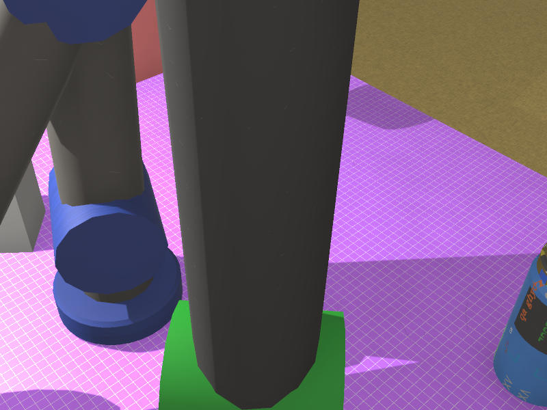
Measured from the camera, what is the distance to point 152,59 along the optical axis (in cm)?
100.7

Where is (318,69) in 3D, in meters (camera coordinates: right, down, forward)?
(0.017, -0.050, 0.240)

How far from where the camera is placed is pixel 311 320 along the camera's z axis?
0.36 meters

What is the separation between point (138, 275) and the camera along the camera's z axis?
593 millimetres

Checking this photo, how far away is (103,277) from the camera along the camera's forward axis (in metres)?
0.58

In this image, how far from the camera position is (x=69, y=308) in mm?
623

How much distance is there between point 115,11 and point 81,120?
0.324 feet

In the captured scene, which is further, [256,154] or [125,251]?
[125,251]

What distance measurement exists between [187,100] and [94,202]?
318 millimetres

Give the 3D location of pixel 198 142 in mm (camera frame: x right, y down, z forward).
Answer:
(-30, -25, 263)

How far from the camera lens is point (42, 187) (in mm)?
813

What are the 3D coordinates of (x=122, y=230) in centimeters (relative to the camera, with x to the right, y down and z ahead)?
(-12.9, 2.2, 55.3)

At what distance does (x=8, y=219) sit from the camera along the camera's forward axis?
0.69m

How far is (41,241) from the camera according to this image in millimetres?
741

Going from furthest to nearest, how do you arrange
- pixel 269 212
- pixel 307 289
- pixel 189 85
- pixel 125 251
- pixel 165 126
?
pixel 165 126 → pixel 125 251 → pixel 307 289 → pixel 269 212 → pixel 189 85

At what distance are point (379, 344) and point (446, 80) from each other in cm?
235.2

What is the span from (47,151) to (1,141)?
1.481 feet

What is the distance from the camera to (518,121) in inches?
101.39

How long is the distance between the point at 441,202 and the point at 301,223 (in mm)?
553

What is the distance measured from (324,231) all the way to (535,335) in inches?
12.46

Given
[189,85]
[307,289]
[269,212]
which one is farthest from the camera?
[307,289]

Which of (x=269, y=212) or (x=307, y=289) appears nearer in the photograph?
(x=269, y=212)
